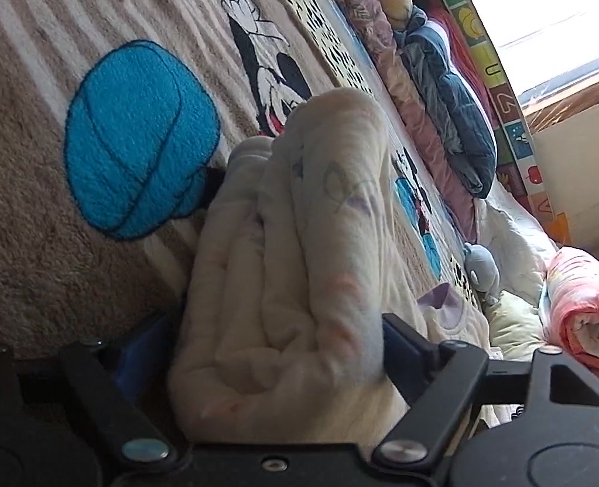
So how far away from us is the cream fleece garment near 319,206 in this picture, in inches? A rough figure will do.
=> about 5 in
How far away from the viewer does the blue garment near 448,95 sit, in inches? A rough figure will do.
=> about 47 in
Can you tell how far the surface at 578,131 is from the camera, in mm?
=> about 1569 mm
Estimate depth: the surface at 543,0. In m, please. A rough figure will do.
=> about 1.41 m
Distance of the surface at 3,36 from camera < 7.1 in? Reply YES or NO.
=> YES
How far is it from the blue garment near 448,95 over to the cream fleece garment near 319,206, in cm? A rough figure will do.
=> about 123 cm
